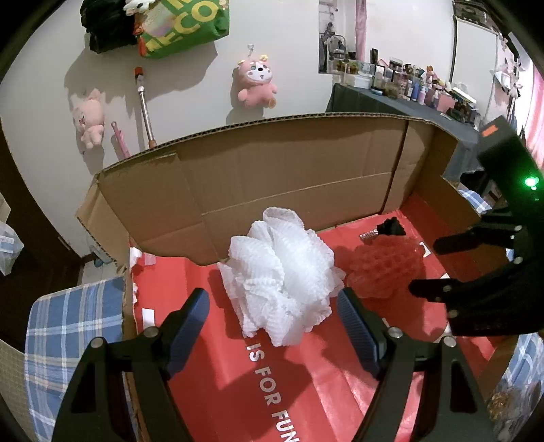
So how far away from us is the spot at column 240, row 190 in this picture? Measure in cm. A rough figure will do. Format: JSON Answer: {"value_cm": 16}
So how far away from us is the spot at column 262, row 90 in this picture? Measure in cm. A rough figure will do. Format: JSON Answer: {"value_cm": 72}
So how far away from us is the spot at column 419, row 229 in this picture? Measure in cm. A rough figure will do. Format: JSON Answer: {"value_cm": 24}
